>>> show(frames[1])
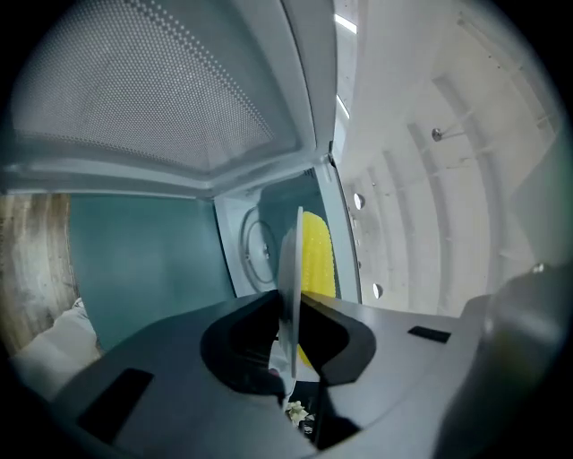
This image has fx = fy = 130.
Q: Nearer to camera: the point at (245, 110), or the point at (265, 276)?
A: Closer: the point at (245, 110)
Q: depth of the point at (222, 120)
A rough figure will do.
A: The camera is 9 centimeters from the point at (222, 120).
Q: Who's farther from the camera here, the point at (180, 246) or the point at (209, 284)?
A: The point at (209, 284) is deeper.
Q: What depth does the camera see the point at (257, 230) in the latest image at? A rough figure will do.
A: 33 centimeters.
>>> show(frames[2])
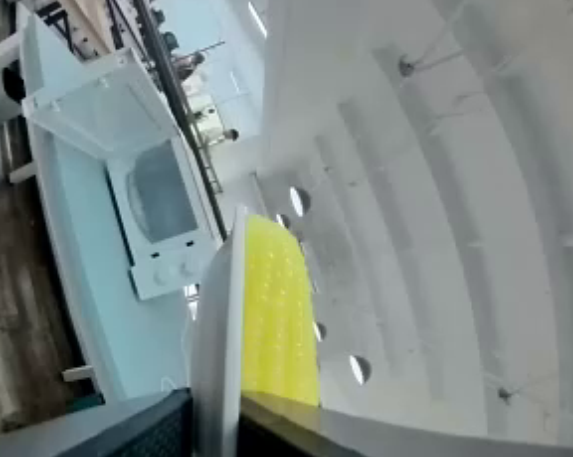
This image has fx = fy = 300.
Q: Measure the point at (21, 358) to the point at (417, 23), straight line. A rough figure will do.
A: About 440 centimeters apart.
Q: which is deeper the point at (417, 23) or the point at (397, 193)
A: The point at (397, 193) lies farther out.
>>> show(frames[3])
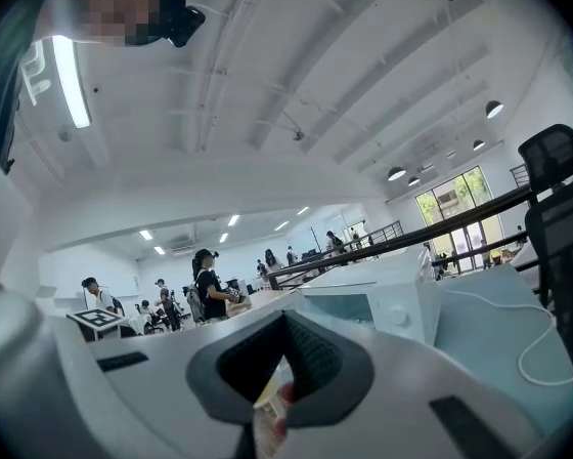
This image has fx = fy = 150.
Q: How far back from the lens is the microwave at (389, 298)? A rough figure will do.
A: Depth: 29 centimeters.
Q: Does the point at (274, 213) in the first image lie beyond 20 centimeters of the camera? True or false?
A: True.
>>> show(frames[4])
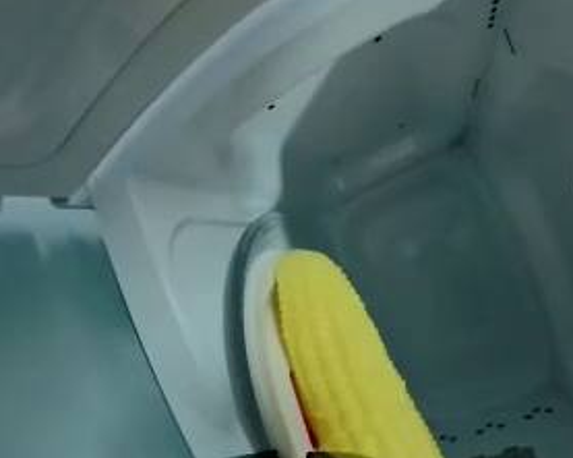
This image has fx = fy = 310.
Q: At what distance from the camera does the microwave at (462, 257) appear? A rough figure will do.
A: Its depth is about 27 centimeters.
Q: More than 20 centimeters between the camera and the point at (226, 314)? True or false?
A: False.
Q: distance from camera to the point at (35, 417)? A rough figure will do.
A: I'd say 8 centimeters.
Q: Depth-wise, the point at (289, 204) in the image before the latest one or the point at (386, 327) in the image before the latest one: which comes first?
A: the point at (386, 327) in the image before the latest one
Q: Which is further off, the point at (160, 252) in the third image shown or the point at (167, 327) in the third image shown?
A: The point at (160, 252) in the third image shown lies farther out.
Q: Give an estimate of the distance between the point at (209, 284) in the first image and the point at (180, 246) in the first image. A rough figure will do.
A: Looks like 8 centimeters.
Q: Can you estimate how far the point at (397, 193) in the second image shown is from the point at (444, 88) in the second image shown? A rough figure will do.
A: Just about 188 centimeters.
